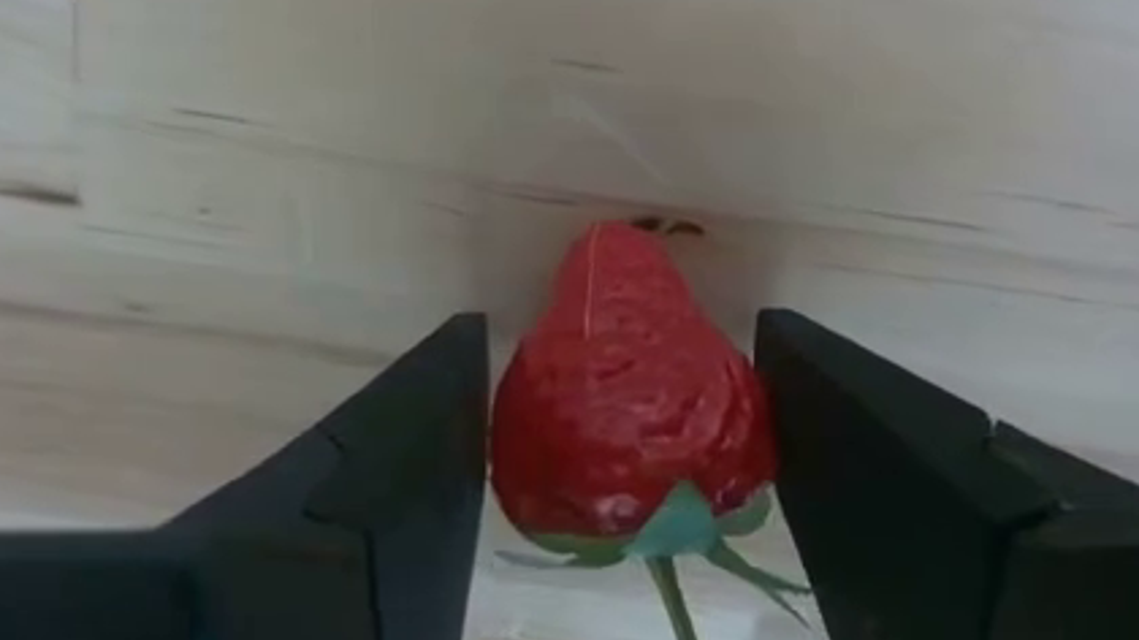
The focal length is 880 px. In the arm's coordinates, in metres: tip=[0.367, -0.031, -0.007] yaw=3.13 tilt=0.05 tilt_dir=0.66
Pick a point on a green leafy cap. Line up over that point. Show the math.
Green leafy cap: at (679, 524)
Where the gripper would land: (626, 343)
Offset right in the image ≈ 0.005 m
Offset up in the image ≈ -0.007 m
Image right, in the arm's axes = (cos(yaw), sin(yaw)) = (cos(3.13), sin(3.13)) = (-1.000, 0.012)
Image up, in the arm's axes = (-sin(yaw), cos(yaw)) = (-0.012, -1.000)
Move = offset right · image right + offset up · image up = 0.005 · (-1.000, 0.012) + (-0.007) · (-0.012, -1.000) = (-0.005, 0.007) m
Goal = tip + move = (0.367, -0.031) + (-0.005, 0.007) = (0.362, -0.024) m
Length of the move = √((-0.005)² + 0.007²) = 0.009 m
Lined up before the move (within 0.02 m)? 0.009 < 0.02, so yes
